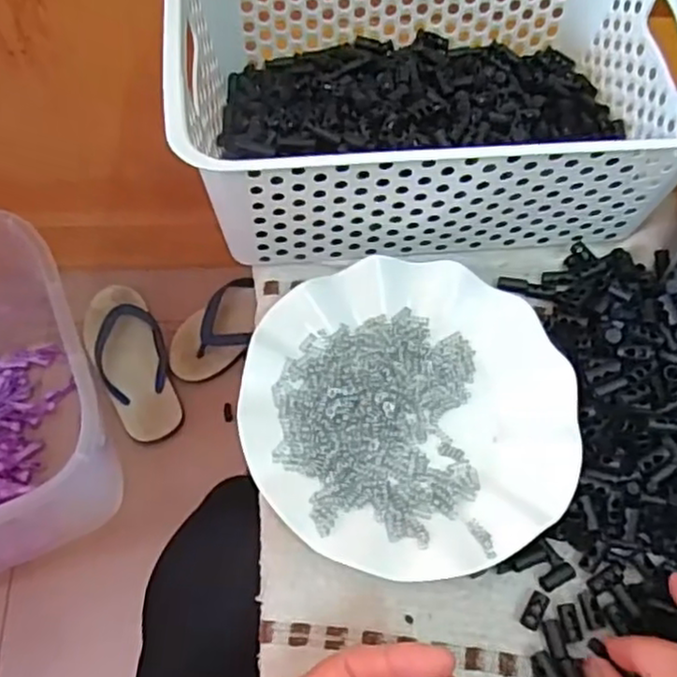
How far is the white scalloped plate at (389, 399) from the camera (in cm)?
38.8
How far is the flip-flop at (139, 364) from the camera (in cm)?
92.2
